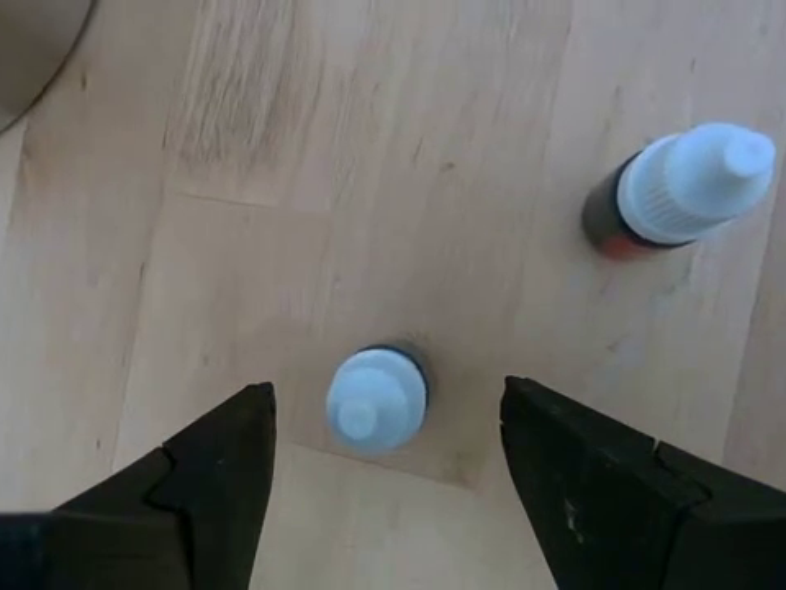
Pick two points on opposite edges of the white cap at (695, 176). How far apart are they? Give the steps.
Physical size ≈ 1.5 cm
Opposite edges: (673, 136), (722, 224)
Size in pixels = √((722 − 673)² + (224 − 136)²) = 101 px
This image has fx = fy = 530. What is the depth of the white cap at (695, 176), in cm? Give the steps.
Depth = focal length × physical size ÷ size in pixels = 530 × 1.5 ÷ 101 = 7.9 cm
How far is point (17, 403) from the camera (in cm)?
15.3
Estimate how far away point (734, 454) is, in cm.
11.3
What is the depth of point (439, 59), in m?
0.129
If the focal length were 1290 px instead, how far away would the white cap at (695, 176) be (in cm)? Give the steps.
Depth = focal length × physical size ÷ size in pixels = 1290 × 1.5 ÷ 101 = 19.2 cm
